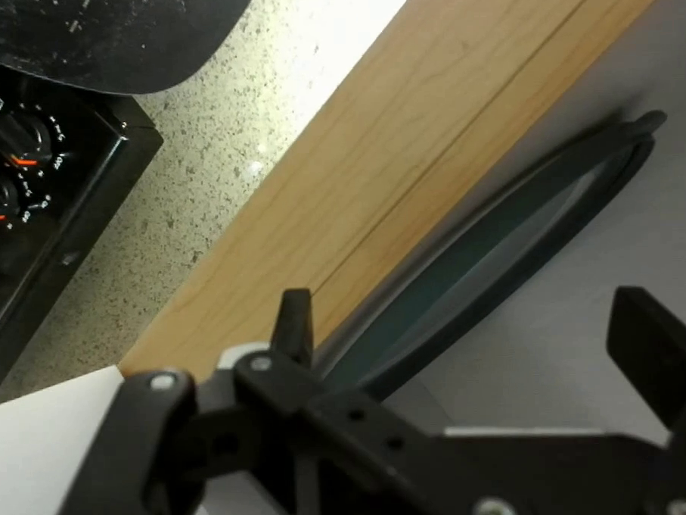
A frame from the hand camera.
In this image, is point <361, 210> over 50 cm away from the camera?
nope
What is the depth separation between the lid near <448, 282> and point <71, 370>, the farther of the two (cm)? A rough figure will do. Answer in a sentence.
Depth difference is 52 cm.
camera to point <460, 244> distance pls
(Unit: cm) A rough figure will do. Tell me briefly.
Maybe 22 cm.
